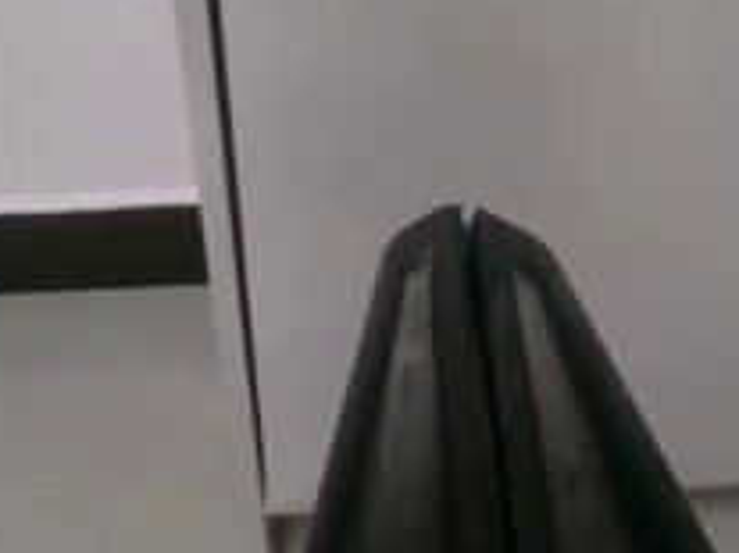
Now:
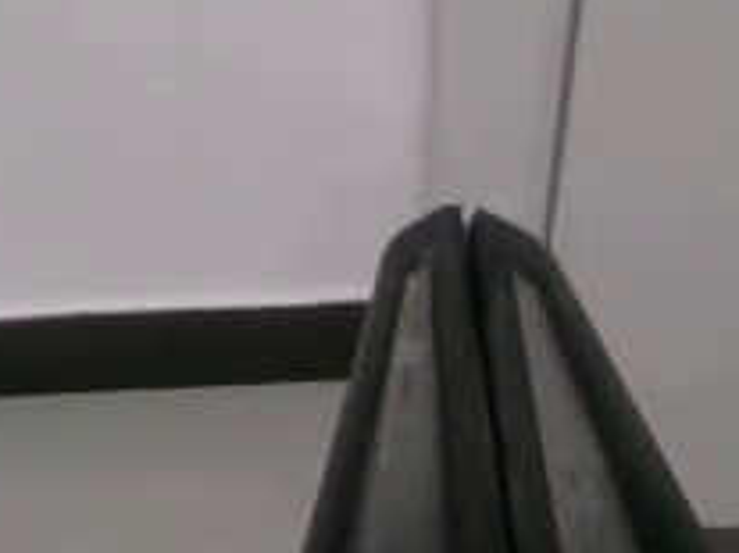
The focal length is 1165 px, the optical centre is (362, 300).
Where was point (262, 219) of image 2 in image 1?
[43, 115]
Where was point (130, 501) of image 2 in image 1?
out of view
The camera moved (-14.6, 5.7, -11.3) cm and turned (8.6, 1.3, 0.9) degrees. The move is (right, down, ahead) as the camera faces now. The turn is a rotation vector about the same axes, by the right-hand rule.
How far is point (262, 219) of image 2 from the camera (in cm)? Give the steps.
Match in image 1: (43, 115)
Lens distortion: small
With the camera's turn undone = (43, 115) rotated by (-8.6, -1.3, -0.9) degrees = (17, 296)
Disparity in x = 17 - 262 = -245 px
Pixels from centre = 17 - 362 = -345 px
Depth = (focal length * move right - pixels from centre * move ahead) / disparity = (1165 * (-14.6) - (-345) * (-11.3)) / (-245) = (-17009 - 3898.5) / (-245) = -20907.5 / (-245) = 85.3 cm
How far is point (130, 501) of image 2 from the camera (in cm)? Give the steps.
Match in image 1: out of view, so can't triangulate
Depth by eye: about 86.1 cm
